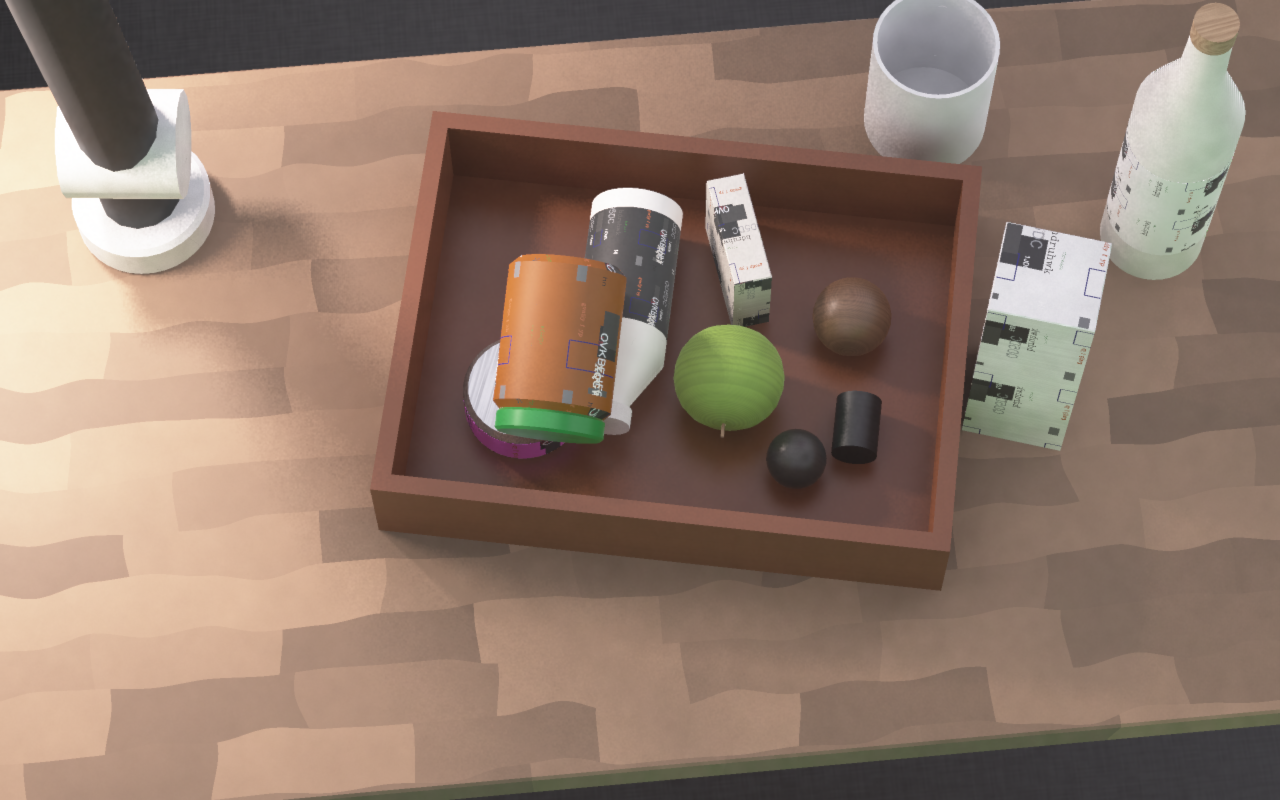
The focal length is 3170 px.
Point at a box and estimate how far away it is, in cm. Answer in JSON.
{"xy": [738, 251], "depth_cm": 225.1}
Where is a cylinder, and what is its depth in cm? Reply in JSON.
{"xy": [856, 427], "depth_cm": 224.0}
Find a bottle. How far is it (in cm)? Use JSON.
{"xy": [1176, 153], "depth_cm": 215.6}
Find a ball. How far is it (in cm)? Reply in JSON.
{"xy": [796, 458], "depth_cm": 222.1}
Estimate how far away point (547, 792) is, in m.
3.036
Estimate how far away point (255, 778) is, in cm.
217.3
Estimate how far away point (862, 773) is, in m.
3.043
